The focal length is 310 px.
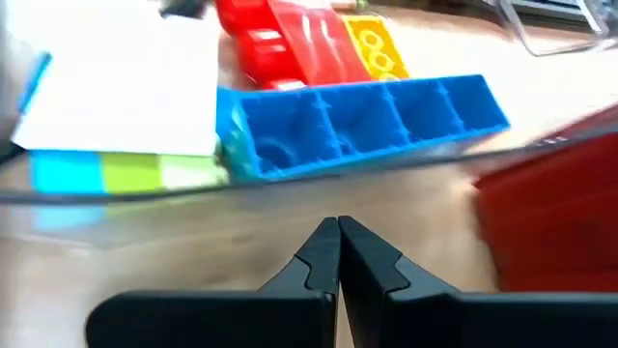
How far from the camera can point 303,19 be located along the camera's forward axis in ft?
0.536

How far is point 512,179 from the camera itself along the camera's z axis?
0.187 metres

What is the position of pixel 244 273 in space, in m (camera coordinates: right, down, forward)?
(-0.032, 0.047, 0.151)

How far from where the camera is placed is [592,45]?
0.359 m

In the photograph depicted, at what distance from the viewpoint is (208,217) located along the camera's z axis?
154 mm

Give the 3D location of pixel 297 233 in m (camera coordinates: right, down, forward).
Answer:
(-0.007, 0.030, 0.168)

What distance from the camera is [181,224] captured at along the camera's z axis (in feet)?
0.487

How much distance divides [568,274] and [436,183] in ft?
0.278

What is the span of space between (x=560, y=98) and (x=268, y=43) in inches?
11.70

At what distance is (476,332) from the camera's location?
3.6cm

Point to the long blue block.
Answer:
(372,122)

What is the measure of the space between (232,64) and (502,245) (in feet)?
0.661

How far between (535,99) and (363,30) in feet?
0.669

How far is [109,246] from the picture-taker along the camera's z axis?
0.134 m

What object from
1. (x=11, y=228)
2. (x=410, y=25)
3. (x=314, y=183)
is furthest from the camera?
(x=410, y=25)

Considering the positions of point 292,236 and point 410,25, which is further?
point 410,25

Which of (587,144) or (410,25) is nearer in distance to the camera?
(587,144)

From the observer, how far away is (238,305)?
0.112ft
